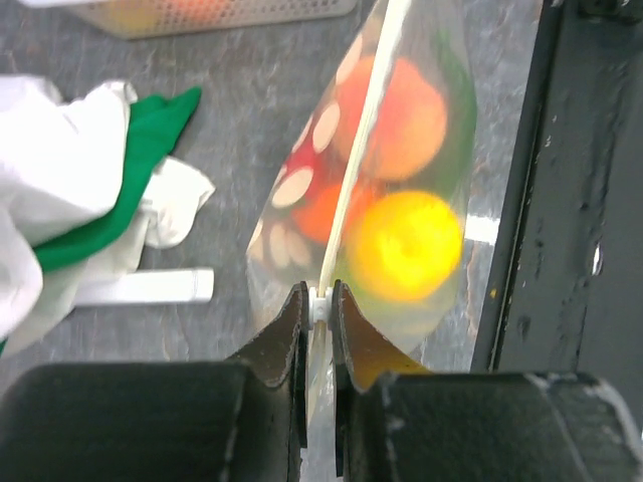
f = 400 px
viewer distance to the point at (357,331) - 100 mm
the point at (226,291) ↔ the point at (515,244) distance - 274 mm
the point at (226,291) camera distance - 386 mm
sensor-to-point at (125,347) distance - 393 mm
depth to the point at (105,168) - 360 mm
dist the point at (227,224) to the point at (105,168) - 121 mm
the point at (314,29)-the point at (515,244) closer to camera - The point at (515,244)
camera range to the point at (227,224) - 397 mm
